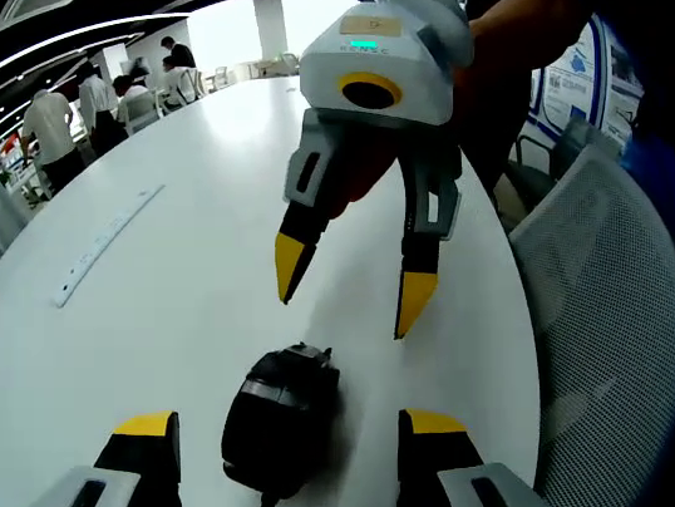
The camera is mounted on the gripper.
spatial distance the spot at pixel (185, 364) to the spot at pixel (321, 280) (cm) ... 15
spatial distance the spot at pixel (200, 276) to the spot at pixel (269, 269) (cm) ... 8
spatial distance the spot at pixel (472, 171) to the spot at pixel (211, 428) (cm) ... 52
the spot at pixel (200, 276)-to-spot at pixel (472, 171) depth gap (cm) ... 17
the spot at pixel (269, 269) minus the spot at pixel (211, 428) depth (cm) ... 11
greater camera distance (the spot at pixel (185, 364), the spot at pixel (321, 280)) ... spot at pixel (321, 280)
